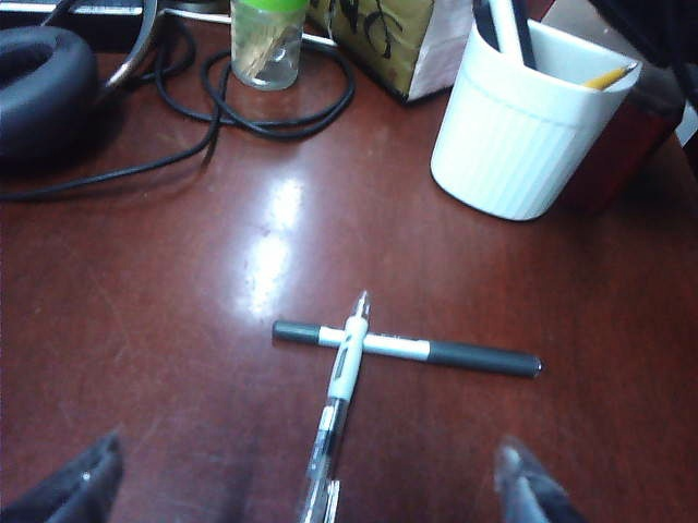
how far do the fingers have to go forward to get to the headphones @ (49, 84)
Give it in inches. Tell me briefly.
Answer:
Approx. 7.0 in.
Which way, and how far, should the hand shift sideways to be centered on the pen holder @ (519, 128) (inches)? Answer in a sentence.
Answer:
My estimate is 3.5 in to the right.
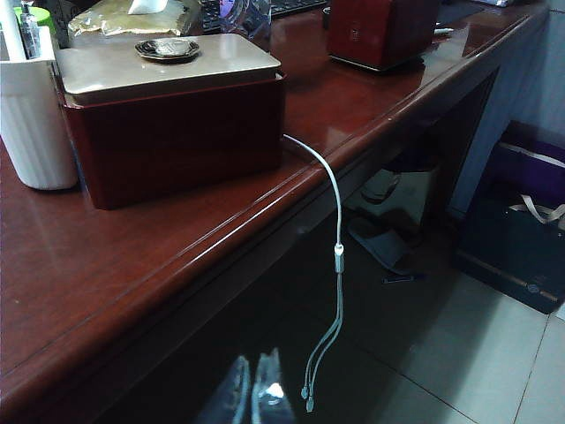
how far do the fingers have to go forward to get to the pen holder @ (32, 124)
Give it in inches. Tell me briefly.
Answer:
Approx. 7.6 in.
Which way, and how far, should the hand shift sideways to be centered on the pen holder @ (32, 124) (inches)? Answer in a sentence.
Answer:
My estimate is 6.5 in to the left.
